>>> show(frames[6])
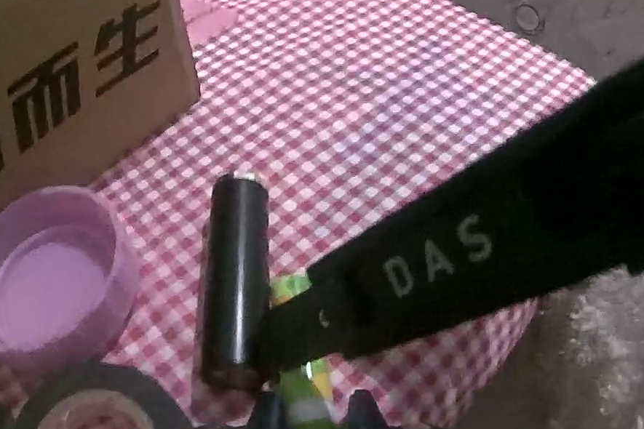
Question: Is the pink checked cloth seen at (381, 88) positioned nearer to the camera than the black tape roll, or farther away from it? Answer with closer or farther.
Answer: Farther

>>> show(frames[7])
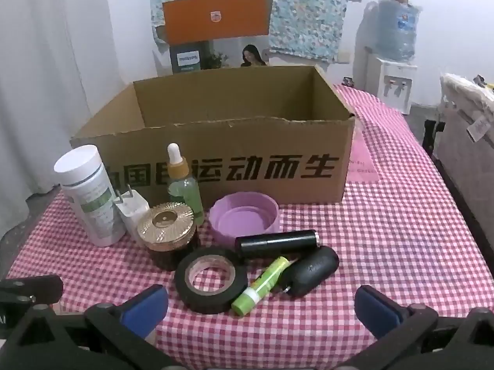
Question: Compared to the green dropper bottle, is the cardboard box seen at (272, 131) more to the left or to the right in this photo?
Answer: Right

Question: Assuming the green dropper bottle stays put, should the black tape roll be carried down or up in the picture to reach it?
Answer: Up

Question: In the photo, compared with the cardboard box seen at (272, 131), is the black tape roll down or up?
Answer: Down

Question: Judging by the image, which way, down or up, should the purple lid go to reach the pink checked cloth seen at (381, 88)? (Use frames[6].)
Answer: Up

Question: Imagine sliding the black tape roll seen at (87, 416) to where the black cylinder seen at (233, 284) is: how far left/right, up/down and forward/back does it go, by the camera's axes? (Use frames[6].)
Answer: Right: 4.9 cm; up: 4.4 cm; forward: 1.0 cm

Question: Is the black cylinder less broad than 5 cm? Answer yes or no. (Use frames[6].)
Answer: Yes

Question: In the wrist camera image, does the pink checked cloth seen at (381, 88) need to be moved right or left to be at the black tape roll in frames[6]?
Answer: Left

